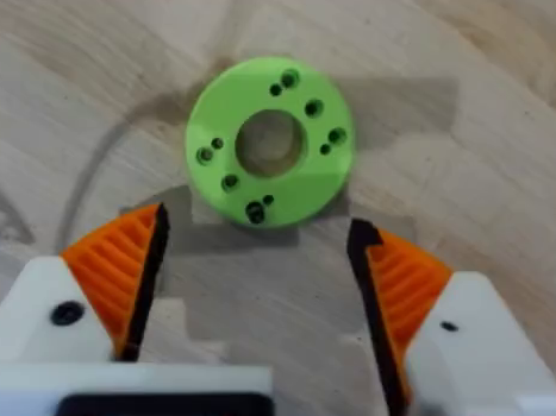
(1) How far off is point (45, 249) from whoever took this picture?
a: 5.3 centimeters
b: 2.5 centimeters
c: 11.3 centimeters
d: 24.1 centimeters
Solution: d
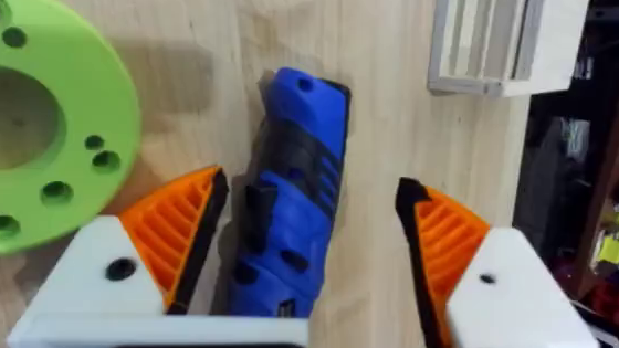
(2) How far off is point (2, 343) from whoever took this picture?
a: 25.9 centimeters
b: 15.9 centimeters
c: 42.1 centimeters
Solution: b
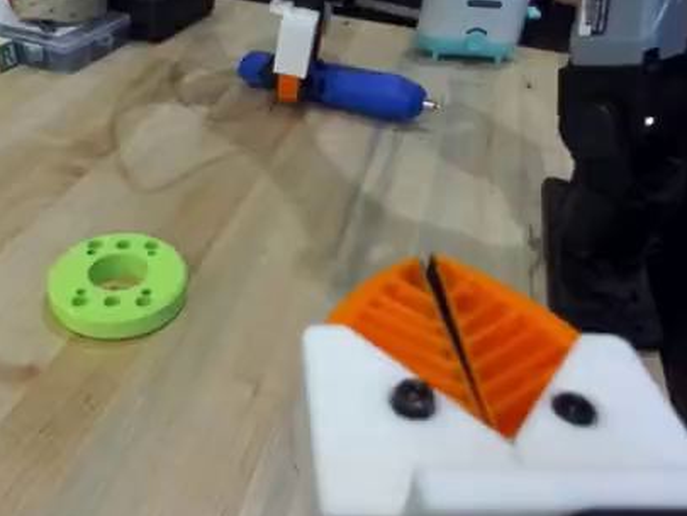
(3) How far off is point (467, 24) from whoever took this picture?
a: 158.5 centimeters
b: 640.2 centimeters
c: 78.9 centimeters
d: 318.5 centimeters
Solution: c
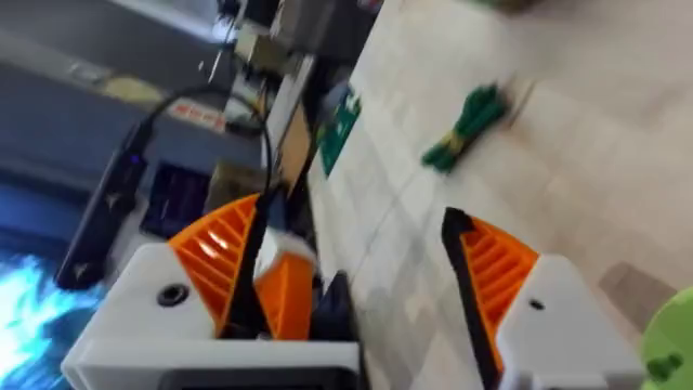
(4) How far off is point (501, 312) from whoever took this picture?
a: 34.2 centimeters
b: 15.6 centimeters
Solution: b
